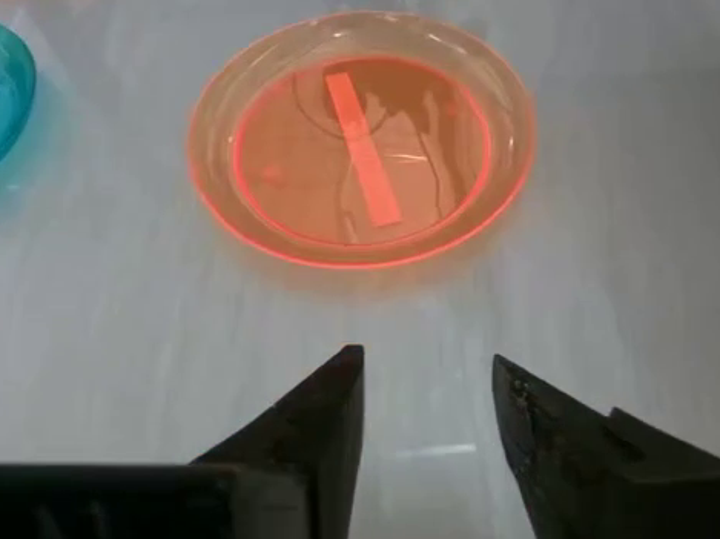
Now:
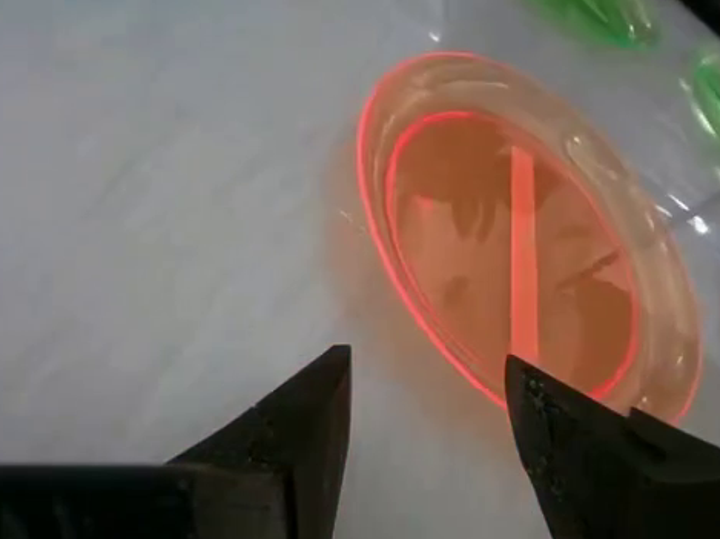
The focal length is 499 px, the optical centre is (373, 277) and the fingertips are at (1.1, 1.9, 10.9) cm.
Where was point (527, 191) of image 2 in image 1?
[351, 101]
